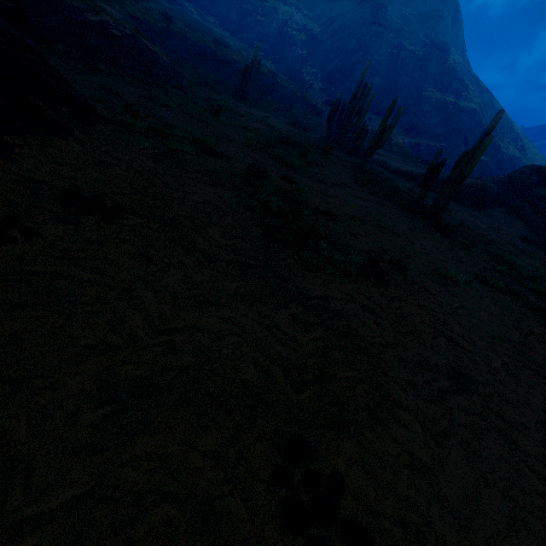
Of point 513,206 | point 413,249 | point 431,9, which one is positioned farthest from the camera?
point 431,9

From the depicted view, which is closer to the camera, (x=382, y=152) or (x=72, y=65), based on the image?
(x=72, y=65)

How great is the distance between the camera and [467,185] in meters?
16.2

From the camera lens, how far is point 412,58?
160 ft

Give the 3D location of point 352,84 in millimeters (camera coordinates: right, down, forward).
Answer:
(13404, -31754, 45875)

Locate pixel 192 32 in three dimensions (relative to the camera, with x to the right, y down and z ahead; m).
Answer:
(-8.39, -25.00, 28.42)

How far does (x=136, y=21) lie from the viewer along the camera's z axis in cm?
2164

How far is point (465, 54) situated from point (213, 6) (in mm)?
70205

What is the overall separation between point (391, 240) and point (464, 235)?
553cm

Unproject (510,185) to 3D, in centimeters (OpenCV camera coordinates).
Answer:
(1698, -625, 1952)

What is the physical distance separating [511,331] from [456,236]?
18.0 feet

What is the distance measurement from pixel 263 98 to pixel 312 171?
23794mm

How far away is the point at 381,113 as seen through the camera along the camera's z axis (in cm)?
4466

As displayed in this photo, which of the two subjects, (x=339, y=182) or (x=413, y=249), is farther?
(x=339, y=182)

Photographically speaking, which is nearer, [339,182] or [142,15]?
[339,182]

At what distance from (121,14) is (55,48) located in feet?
42.3

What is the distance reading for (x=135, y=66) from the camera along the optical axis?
1444 cm

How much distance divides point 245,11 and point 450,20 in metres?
59.4

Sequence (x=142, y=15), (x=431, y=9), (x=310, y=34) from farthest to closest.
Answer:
(x=431, y=9) > (x=310, y=34) > (x=142, y=15)

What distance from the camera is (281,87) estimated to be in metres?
31.6

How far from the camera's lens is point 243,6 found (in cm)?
4897

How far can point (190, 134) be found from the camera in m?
8.88

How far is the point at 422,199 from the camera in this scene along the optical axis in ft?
35.9
